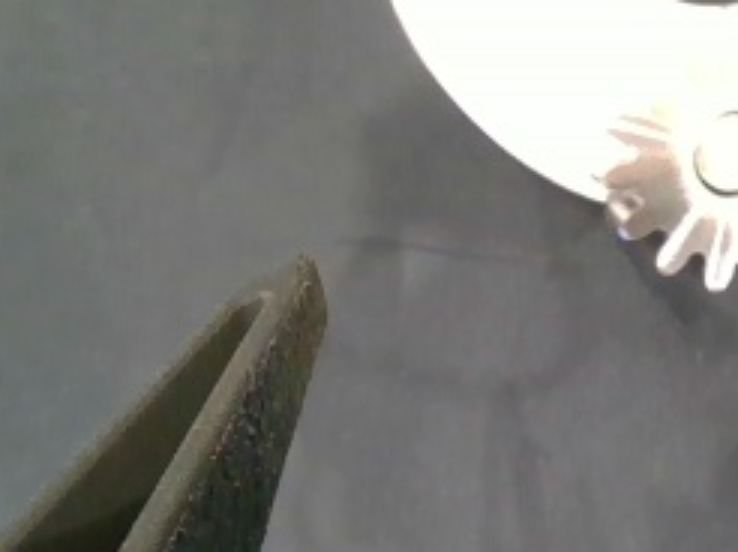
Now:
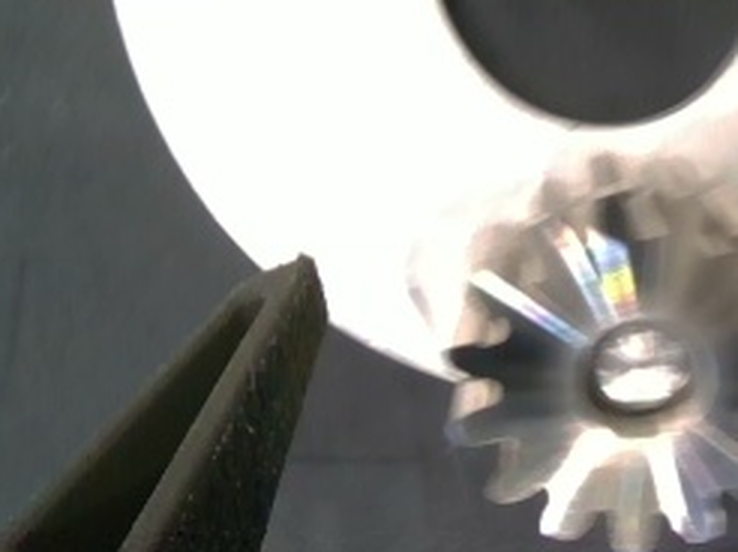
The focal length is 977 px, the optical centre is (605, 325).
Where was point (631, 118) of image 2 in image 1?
[719, 1]
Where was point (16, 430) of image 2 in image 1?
[216, 202]
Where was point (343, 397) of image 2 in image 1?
[476, 201]
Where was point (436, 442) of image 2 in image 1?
[541, 246]
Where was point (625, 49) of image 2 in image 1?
out of view
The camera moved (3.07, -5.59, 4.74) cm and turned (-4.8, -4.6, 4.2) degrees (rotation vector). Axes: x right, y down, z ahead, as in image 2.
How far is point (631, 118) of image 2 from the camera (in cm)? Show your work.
In image 1: (719, 1)
Lens distortion: small
Corrected for the turn = (719, 1) rotated by (4.8, 4.6, -4.2) degrees = (776, -108)
Shift in y = -108 - 118 = -226 px
Pixels from centre = -108 - 325 = -433 px
Depth = (focal length * move down - pixels from centre * move ahead) / shift = (977 * (-5.59) - (-433) * 4.74) / (-226) = (-5461.43 - (-2052.42)) / (-226) = -3409.01 / (-226) = 15.1 cm
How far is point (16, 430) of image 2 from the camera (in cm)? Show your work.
In image 1: (216, 202)
Lens distortion: small
Corrected for the turn = (216, 202) rotated by (4.8, 4.6, -4.2) degrees = (289, 148)
Shift in y = 148 - 430 = -282 px
Pixels from centre = 148 - 325 = -177 px
Depth = (focal length * move down - pixels from centre * move ahead) / shift = (977 * (-5.59) - (-177) * 4.74) / (-282) = (-5461.43 - (-838.98)) / (-282) = -4622.45 / (-282) = 16.4 cm
